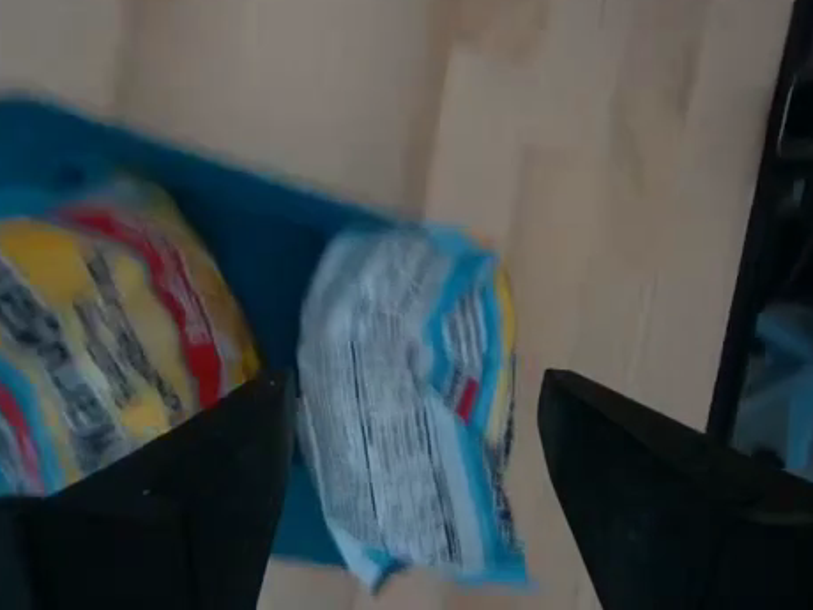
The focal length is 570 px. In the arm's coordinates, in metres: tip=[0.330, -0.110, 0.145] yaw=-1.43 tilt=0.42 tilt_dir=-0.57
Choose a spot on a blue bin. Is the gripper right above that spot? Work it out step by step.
Blue bin: at (22, 142)
Spot straight below the gripper: (333, 346)
Gap right in the image ≈ -0.109 m
Gap up in the image ≈ 0.075 m
Image right, in the arm's axes = (cos(yaw), sin(yaw)) = (cos(-1.43), sin(-1.43)) = (0.140, -0.990)
Image up, in the arm's axes = (-sin(yaw), cos(yaw)) = (0.990, 0.140)
Move = gap right * image right + gap up * image up = -0.109 * (0.140, -0.990) + 0.075 * (0.990, 0.140) = (0.059, 0.118) m
Target = tip + move = (0.330, -0.110) + (0.059, 0.118) = (0.389, 0.008) m
Length of the move = sqrt(0.059^2 + 0.118^2) = 0.132 m
Lined up (within 0.02 m)? 0.132 >= 0.02, so no
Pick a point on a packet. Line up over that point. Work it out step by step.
Packet: at (29, 310)
Spot straight below the gripper: (333, 346)
Gap right in the image ≈ -0.087 m
Gap up in the image ≈ 0.013 m
Image right, in the arm's axes = (cos(yaw), sin(yaw)) = (cos(-1.43), sin(-1.43)) = (0.140, -0.990)
Image up, in the arm's axes = (-sin(yaw), cos(yaw)) = (0.990, 0.140)
Move = gap right * image right + gap up * image up = -0.087 * (0.140, -0.990) + 0.013 * (0.990, 0.140) = (0.001, 0.088) m
Target = tip + move = (0.330, -0.110) + (0.001, 0.088) = (0.331, -0.022) m
Length of the move = sqrt(0.001^2 + 0.088^2) = 0.088 m
Lined up before the move (within 0.02 m)? 0.088 >= 0.02, so no
